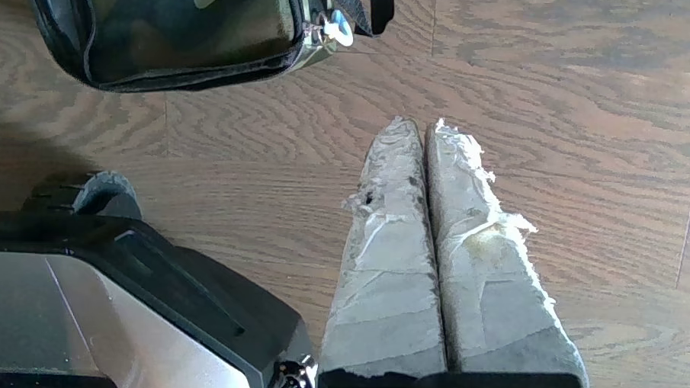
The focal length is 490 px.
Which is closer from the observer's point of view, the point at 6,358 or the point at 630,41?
the point at 6,358

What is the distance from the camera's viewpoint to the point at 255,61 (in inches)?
14.87

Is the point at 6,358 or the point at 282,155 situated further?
the point at 282,155

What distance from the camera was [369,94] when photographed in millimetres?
547

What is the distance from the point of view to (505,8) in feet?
1.663

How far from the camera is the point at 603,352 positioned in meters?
0.601

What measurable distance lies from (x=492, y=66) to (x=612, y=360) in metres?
0.402

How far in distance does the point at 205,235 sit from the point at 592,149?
0.471m

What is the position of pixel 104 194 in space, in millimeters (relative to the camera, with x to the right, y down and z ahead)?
(-255, 0, 535)

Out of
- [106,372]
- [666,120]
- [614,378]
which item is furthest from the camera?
[614,378]

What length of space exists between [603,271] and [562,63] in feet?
0.839

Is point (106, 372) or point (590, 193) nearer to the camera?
point (106, 372)

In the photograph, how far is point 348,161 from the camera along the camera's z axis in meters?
0.572

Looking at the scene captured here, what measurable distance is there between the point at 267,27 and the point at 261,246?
313 millimetres

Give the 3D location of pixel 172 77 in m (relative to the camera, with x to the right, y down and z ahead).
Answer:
(-0.137, -0.093, 0.394)

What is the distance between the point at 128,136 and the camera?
59.0 centimetres

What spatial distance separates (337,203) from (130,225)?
0.244 metres

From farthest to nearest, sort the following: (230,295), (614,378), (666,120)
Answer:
(614,378) > (666,120) > (230,295)

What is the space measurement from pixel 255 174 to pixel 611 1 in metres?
0.442

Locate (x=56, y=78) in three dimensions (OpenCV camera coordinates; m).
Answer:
(-0.334, -0.135, 0.579)

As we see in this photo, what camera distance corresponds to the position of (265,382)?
0.399 meters

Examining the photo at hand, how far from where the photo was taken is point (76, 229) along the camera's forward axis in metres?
0.378

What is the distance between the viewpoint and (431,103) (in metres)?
0.542
